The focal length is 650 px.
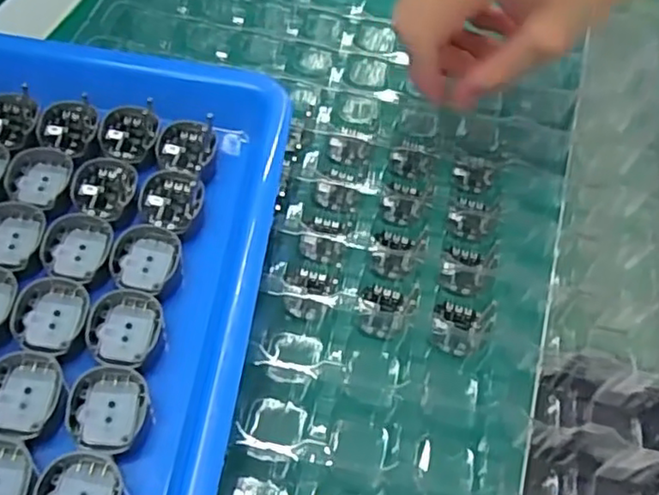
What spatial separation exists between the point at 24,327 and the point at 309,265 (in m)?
0.12

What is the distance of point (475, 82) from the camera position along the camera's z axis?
0.966ft

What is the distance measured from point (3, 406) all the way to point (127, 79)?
5.94 inches

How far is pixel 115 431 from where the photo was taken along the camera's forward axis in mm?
205

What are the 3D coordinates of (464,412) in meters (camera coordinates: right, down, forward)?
(0.053, 0.065, 0.260)

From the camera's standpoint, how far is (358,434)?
0.25 m

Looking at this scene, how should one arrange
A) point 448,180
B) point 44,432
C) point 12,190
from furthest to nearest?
point 448,180 → point 12,190 → point 44,432

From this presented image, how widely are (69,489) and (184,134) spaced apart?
0.15 metres

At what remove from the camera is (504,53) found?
283mm

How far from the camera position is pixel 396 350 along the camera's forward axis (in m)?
0.27

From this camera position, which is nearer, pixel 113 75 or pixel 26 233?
pixel 26 233

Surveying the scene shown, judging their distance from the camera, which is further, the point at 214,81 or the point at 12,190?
the point at 214,81

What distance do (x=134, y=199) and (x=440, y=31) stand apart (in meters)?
0.15

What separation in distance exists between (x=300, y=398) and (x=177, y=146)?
118 mm

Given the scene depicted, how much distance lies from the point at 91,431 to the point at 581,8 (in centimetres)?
24.2

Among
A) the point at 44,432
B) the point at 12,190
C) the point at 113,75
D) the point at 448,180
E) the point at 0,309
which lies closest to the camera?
the point at 44,432

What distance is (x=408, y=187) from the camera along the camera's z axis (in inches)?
12.82

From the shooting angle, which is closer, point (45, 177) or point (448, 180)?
point (45, 177)

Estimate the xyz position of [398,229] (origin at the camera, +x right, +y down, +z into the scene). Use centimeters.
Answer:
(3.2, -0.9, 30.9)

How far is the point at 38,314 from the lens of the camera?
22.5 centimetres

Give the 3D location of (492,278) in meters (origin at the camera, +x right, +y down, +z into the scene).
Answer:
(0.073, 0.014, 0.296)

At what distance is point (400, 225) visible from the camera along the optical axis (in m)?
0.31

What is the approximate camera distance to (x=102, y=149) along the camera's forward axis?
10.59 inches
